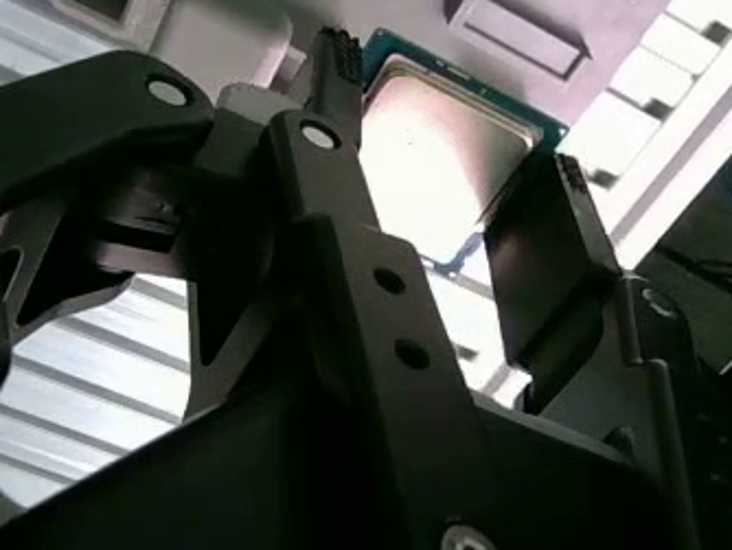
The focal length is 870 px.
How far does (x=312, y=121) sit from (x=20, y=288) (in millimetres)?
42

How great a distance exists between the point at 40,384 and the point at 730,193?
1.18 m

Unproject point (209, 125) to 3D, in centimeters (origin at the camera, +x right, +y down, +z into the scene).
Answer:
(-2.0, -1.9, 10.8)

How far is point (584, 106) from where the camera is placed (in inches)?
14.18

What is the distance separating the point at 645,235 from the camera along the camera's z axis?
40.8cm

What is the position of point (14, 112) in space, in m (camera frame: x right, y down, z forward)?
(-0.037, -0.017, 0.091)

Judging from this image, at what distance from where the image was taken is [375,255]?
9.1cm

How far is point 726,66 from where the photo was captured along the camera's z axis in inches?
13.94

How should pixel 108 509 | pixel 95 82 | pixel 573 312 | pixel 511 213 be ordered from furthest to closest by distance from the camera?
1. pixel 511 213
2. pixel 573 312
3. pixel 95 82
4. pixel 108 509

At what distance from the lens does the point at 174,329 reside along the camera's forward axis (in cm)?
45.1

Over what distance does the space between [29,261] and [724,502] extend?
75 mm

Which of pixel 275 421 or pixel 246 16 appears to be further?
pixel 246 16

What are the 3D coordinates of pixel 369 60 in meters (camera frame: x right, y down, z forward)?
(0.001, -0.035, 0.140)

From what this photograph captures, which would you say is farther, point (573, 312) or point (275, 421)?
point (573, 312)

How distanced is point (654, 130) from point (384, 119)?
0.27 meters

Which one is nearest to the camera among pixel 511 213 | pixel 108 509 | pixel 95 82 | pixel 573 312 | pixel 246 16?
pixel 108 509

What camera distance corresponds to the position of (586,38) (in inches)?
13.42

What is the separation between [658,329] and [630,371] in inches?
0.42

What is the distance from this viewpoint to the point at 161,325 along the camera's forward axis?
44.9 cm

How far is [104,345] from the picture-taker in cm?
45.8

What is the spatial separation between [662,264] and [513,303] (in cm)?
133.5

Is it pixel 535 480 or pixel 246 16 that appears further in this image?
pixel 246 16

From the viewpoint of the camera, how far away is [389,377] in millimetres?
77
